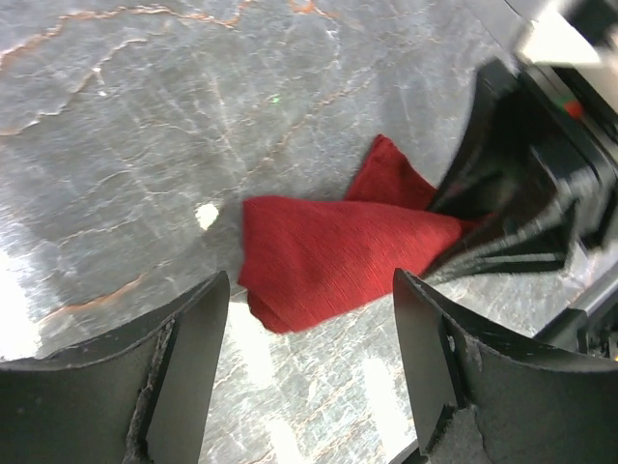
Guess how far the bunched napkin at (338, 246) is from the lens.
0.175 m or so.
Guess how far the surface at (378, 22) is from the lens.
0.237 m or so.
Guess how far the surface at (54, 375) is from the lens.
0.050 m or so.
